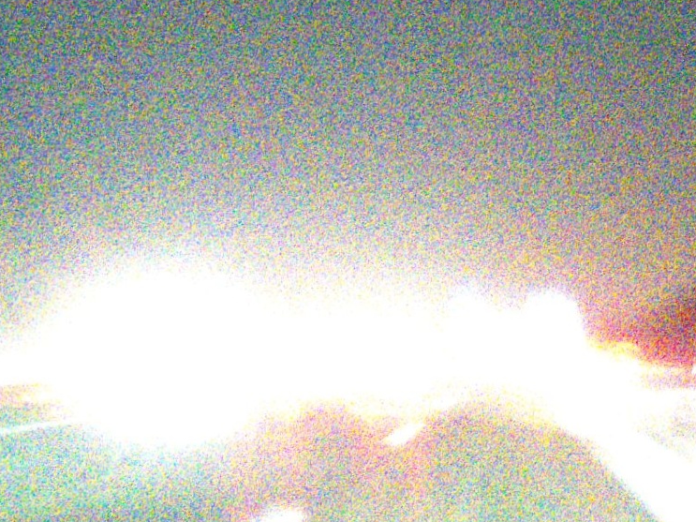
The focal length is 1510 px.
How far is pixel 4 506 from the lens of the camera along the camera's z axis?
14.4 m

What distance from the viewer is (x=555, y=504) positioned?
14.4 meters

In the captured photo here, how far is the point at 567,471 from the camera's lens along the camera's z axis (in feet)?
61.6

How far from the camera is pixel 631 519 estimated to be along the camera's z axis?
43.2ft

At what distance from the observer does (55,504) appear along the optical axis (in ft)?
48.9

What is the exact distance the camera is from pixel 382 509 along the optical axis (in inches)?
560

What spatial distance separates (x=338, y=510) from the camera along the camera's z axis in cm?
1379

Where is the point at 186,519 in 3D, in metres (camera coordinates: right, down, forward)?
(-1.34, 2.08, 12.91)

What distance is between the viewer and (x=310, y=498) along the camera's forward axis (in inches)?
582

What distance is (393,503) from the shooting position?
1479 cm
